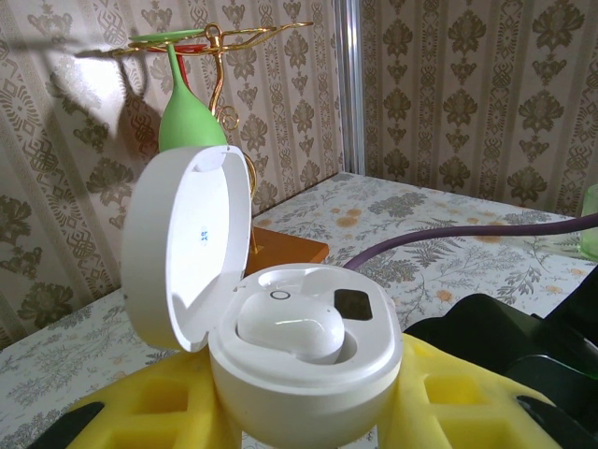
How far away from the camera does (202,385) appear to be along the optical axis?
0.223ft

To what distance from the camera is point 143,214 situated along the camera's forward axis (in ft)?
0.21

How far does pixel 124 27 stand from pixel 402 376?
596 mm

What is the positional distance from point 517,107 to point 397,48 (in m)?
0.27

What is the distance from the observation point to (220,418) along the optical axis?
67 mm

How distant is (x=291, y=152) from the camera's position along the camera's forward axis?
2.630ft

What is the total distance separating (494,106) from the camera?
2.212ft

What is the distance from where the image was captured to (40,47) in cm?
44.5

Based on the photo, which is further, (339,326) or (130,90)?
(130,90)

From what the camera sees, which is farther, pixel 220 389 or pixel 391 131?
pixel 391 131

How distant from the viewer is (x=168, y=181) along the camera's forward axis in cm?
6.7

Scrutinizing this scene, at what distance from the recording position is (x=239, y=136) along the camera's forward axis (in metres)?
0.69

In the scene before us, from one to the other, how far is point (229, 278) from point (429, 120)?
0.76 meters

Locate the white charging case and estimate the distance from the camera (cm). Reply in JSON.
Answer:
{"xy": [313, 378], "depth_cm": 6.2}

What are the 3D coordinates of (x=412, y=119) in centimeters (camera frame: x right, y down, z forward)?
(24.3, -23.3, 80.0)

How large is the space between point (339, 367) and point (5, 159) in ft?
1.79

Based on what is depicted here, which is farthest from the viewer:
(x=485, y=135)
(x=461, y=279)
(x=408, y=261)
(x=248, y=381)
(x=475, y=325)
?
(x=485, y=135)

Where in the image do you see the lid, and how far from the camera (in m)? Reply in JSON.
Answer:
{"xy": [182, 248], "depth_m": 0.090}

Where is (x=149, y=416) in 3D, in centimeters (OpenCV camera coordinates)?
(-2.5, 3.1, 5.9)
